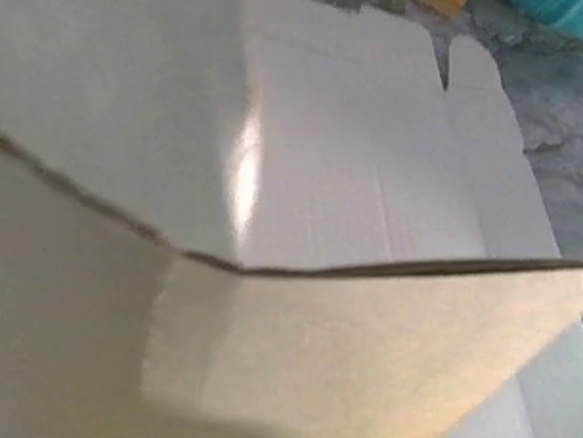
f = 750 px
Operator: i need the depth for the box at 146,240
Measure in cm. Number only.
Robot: 5.3
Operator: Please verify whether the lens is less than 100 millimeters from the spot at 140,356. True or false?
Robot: true
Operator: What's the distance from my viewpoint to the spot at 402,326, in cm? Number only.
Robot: 6.4
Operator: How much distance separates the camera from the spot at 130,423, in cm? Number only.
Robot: 7.1
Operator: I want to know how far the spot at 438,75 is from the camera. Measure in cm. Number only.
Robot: 33.0
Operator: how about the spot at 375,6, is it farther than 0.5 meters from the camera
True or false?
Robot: false
